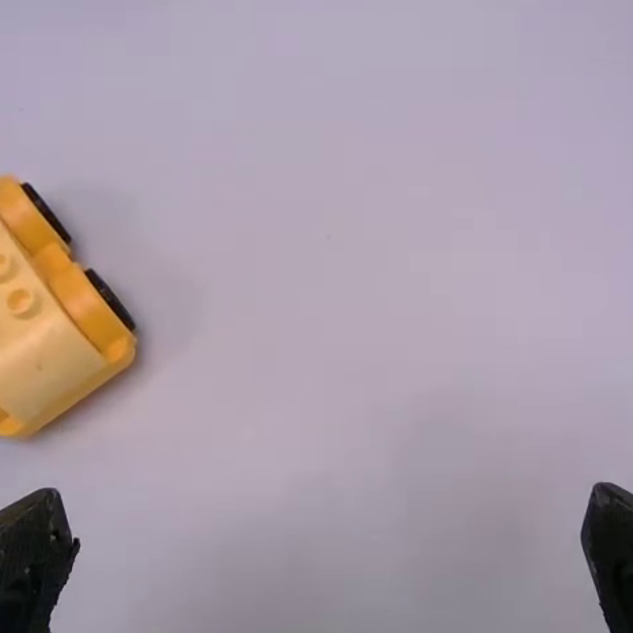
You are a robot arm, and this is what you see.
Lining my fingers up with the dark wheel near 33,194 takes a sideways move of 10.6 centimeters left.
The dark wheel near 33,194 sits 19.1 centimeters from the camera.
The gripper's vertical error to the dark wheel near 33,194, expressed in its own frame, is 3.1 centimeters up.
